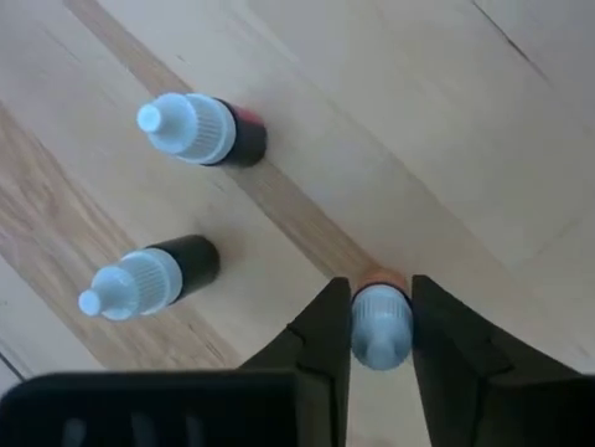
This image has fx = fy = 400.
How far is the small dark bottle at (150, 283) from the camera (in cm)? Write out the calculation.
Actual span ≈ 1.7 cm
Opposite edges: (134, 252), (163, 306)
Span in pixels = √((163 - 134)² + (306 - 252)²) = 61 px
Depth = focal length · actual span / span in pixels = 400 · 1.7 / 61 = 11.1 cm
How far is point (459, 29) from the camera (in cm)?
12.1
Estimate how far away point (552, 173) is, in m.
0.12
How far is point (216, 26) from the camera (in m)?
0.14
